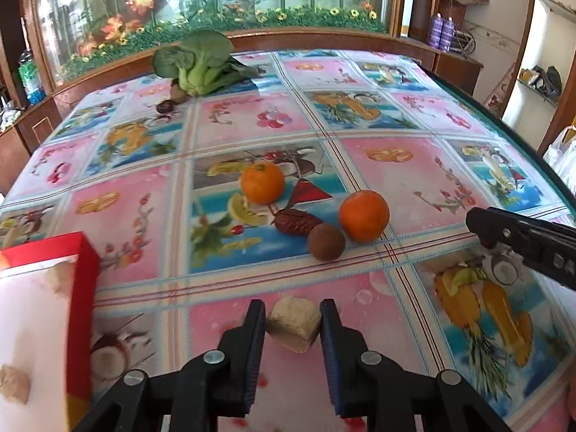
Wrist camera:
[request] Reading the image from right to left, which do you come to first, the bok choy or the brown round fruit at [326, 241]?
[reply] the brown round fruit
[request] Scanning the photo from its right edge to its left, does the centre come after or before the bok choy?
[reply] before
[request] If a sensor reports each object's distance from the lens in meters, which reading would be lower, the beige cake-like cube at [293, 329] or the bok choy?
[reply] the beige cake-like cube
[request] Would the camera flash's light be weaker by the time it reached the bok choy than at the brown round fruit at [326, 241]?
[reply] yes
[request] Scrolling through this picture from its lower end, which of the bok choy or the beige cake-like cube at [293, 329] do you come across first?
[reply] the beige cake-like cube
